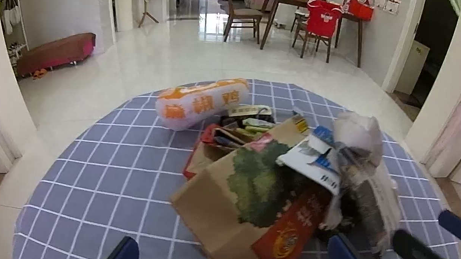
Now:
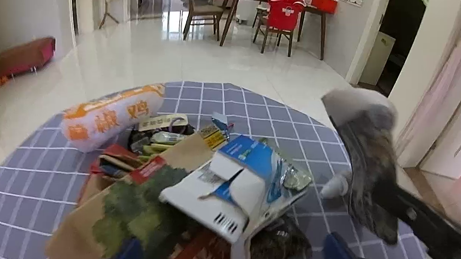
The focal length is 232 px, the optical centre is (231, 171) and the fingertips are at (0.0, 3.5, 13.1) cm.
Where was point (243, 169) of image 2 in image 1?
[331, 148]
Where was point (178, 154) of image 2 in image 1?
[280, 134]
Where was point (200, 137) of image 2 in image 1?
[292, 123]
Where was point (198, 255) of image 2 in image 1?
[301, 211]
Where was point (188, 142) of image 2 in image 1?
[285, 125]
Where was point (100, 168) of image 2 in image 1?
[214, 139]
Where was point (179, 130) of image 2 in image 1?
[264, 118]
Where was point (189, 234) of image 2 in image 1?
[295, 193]
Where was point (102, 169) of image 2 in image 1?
[216, 139]
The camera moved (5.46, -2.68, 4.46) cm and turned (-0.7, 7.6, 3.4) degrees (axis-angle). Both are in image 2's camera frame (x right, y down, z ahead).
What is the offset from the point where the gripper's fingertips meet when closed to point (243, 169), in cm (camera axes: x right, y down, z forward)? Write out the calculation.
Same point in image 1: (331, 148)
Lens distortion: too large to triangulate
Depth by eye ≈ 16.2 cm
Right of the camera = (x − centre x) × depth ÷ focal length = (243 − 231) × 16.2 ÷ 232 = 0.8 cm
Down from the camera = (y − centre y) × depth ÷ focal length = (169 − 171) × 16.2 ÷ 232 = -0.1 cm
Offset = (right, down, depth) − fingertips = (0.8, -0.1, 16.2) − (0.0, 3.5, 13.1) = (0.8, -3.6, 3.1) cm
Would the fingertips close on that exact spot? no
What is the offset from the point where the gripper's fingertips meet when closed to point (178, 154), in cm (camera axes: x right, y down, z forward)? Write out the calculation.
Same point in image 1: (280, 134)
Lens distortion: small
Corrected for the turn = (280, 134) rotated by (0.7, -7.6, -3.4) degrees = (246, 130)
Parallax in x = 246 − 178 = 68 px
Pixels from centre = 246 − 231 = 15 px
Depth = (focal length × move right − pixels from centre × move ahead) ÷ parallax = (232 × 5.46 − 15 × 4.46) ÷ 68 = (1266.72 − 66.9) ÷ 68 = 1199.82 ÷ 68 = 17.6 cm
Right of the camera = (x − centre x) × depth ÷ focal length = (178 − 231) × 17.6 ÷ 232 = -4.0 cm
Down from the camera = (y − centre y) × depth ÷ focal length = (154 − 171) × 17.6 ÷ 232 = -1.3 cm
Offset = (right, down, depth) − fingertips = (-4.0, -1.3, 17.6) − (0.0, 3.5, 13.1) = (-4.0, -4.8, 4.5) cm
Would the fingertips close on that exact spot? no
